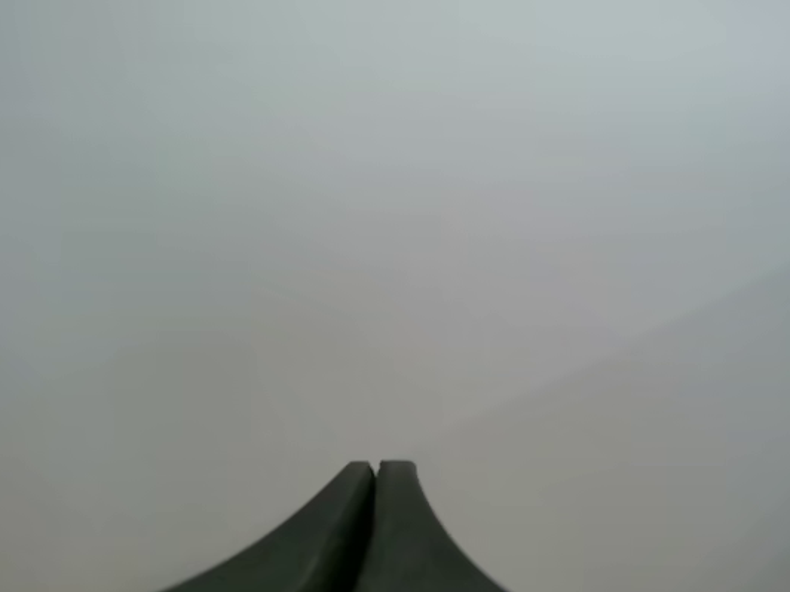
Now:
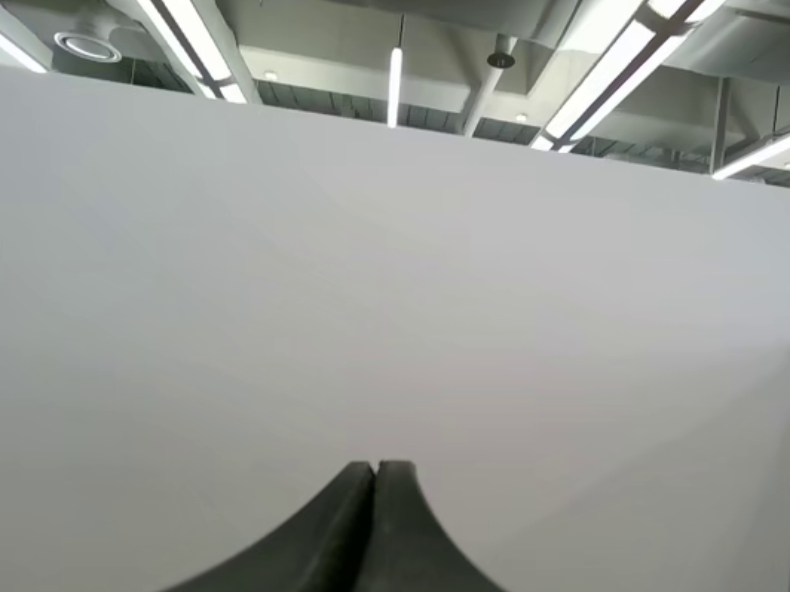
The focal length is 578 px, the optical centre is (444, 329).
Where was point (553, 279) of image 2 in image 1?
out of view
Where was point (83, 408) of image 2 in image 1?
[50, 142]
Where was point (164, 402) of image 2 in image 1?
[156, 136]
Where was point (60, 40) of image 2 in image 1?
out of view
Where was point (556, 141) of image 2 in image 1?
out of view
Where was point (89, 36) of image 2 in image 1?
out of view
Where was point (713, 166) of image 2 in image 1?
out of view
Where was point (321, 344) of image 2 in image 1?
[373, 50]
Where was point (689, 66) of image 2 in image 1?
out of view
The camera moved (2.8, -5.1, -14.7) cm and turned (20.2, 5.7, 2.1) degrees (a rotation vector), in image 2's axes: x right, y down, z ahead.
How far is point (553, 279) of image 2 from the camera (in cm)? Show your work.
Match in image 1: out of view, so can't triangulate
Estimated depth ≈ 53.9 cm
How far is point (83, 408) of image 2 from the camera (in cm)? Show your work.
Match in image 1: (50, 142)
Lens distortion: small
Without the rotation = (50, 142) rotated by (-20.2, -5.7, -2.1) degrees = (-22, 362)
Parallax in x = -22 - 83 = -105 px
Pixels from centre = -22 - 444 = -466 px
Depth = (focal length · move right - pixels from centre · move ahead) / parallax = (578 · 2.8 - (-466) · (-14.7)) / (-105) = (1618.4 - 6850.2) / (-105) = -5231.8 / (-105) = 49.8 cm
